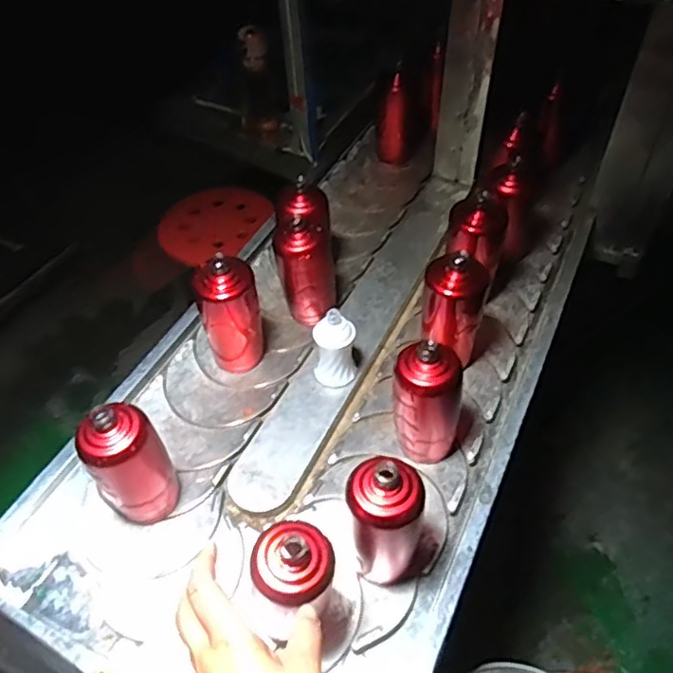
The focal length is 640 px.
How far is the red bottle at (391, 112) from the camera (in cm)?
128.2
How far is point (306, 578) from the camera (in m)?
0.631
